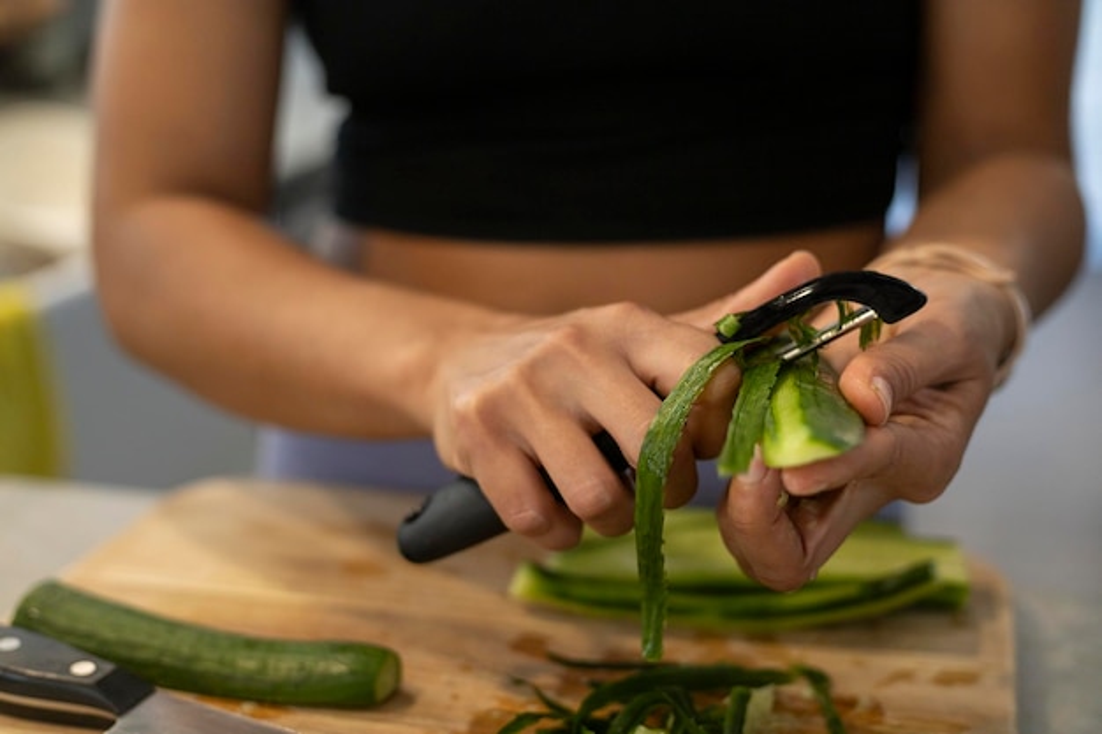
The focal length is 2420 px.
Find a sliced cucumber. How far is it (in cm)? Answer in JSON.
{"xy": [213, 653], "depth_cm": 85.1}
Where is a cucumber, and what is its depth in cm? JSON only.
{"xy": [734, 595], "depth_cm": 92.0}
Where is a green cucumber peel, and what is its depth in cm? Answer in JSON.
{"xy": [653, 490], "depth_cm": 74.6}
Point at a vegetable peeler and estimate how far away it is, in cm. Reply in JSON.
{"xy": [477, 514], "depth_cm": 81.1}
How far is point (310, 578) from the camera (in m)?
0.948
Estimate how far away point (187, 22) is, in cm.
97.7
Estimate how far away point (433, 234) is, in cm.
102.0
